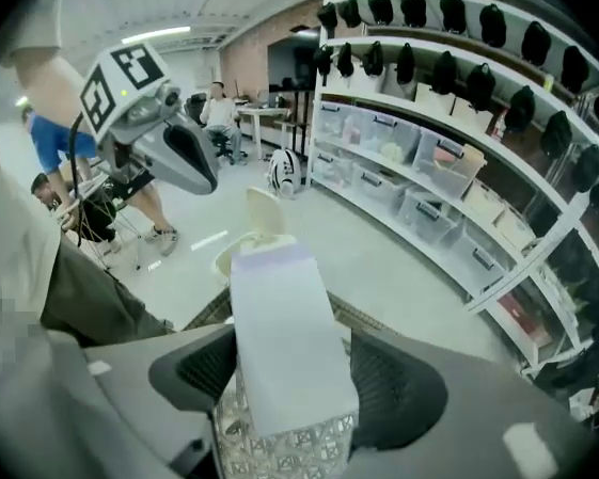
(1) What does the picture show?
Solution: A gripper holds a pale, box-like object in a bright room with storage shelves along one side, a few people, and another gripper device with black-and-white markers.
(2) Compute the norm of the vector from the surface at (220, 127) to the surface at (279, 176).
Solution: 135 centimeters.
(3) need distance the white carton at pixel (282, 320) to the surface at (236, 117)
Solution: 288 centimeters.
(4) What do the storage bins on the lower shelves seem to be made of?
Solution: Clear plastic.
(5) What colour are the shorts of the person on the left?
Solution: The shorts are blue.
